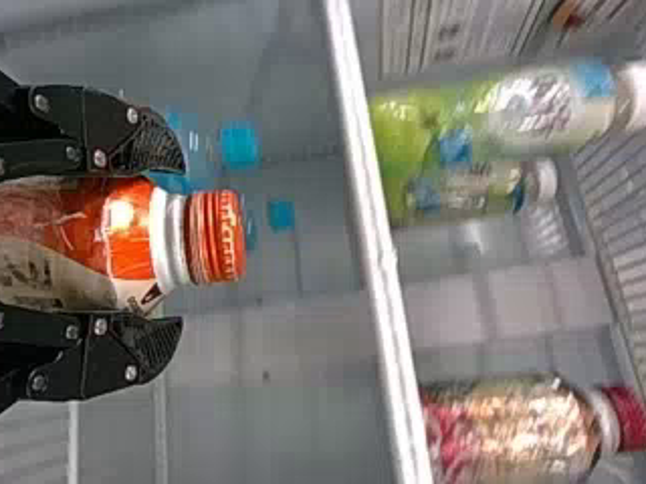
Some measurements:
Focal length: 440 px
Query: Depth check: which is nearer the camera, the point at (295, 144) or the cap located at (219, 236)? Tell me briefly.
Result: the cap located at (219, 236)
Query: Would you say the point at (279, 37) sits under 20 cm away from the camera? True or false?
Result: false
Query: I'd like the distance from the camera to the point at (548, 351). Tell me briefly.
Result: 52.3 cm.
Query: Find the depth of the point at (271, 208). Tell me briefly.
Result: It's roughly 44.3 cm from the lens.
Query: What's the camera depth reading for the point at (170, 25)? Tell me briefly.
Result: It's about 35.2 cm away.
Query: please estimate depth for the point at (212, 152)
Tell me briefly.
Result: About 31.1 cm from the camera.
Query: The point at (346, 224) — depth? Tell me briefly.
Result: Close to 60.4 cm.
